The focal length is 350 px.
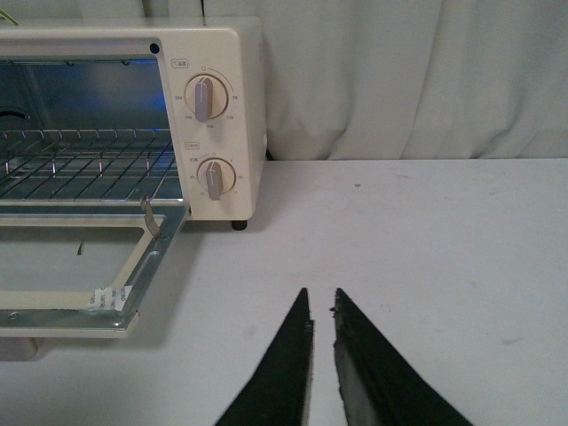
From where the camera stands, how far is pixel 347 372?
0.270 ft

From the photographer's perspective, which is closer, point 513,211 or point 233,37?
point 233,37

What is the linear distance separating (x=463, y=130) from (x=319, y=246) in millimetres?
315

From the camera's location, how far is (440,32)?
439mm

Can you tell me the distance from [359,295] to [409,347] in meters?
0.063

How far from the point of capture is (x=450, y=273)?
1.109 ft

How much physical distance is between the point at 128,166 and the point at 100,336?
280 mm

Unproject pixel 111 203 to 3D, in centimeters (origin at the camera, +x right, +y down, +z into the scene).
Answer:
(-17.8, -1.4, 36.1)

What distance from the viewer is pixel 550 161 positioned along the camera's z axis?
0.550 m

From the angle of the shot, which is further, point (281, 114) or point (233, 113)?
point (281, 114)

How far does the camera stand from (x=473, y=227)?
40.3 cm

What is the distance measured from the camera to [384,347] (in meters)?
0.074

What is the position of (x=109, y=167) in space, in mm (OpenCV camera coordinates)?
(-229, -65, 460)

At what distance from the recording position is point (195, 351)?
26.5cm

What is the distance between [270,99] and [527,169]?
397 mm

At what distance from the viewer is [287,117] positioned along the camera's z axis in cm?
51.4

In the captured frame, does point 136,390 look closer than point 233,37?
Yes
